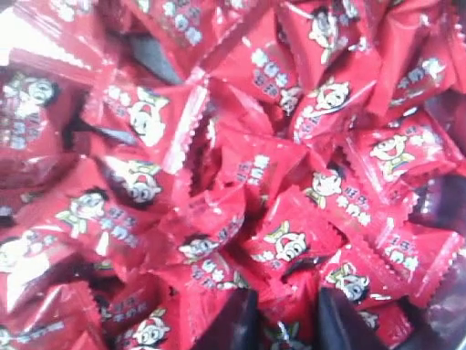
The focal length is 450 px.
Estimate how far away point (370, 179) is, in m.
0.154
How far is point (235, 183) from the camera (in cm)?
15.3
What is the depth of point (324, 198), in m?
0.156
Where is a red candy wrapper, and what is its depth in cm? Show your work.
Location: (420, 251)
Endpoints: (380, 235), (444, 274)
Size in pixels = sqrt((444 - 380)^2 + (274 - 235)^2) = 75 px
True size ≈ 2.6 cm
Depth = focal length * true size / size in pixels = 450 * 2.6 / 75 = 15.6 cm
